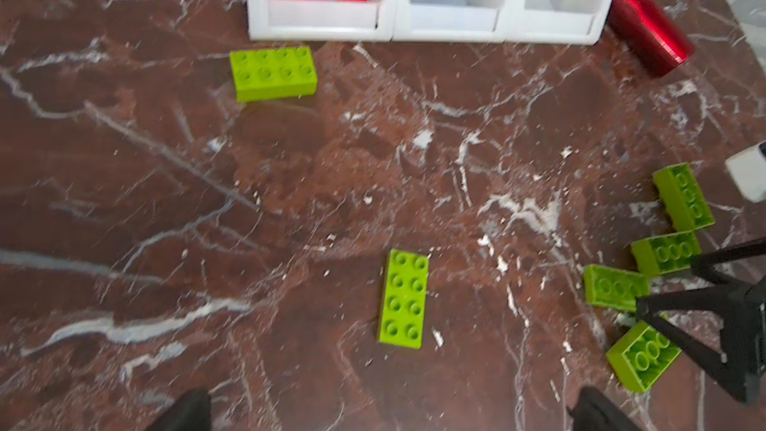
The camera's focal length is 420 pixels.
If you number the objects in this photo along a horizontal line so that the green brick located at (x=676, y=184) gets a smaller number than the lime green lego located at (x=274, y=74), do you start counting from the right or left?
right
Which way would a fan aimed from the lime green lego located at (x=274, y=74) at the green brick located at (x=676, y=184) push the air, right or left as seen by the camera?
right
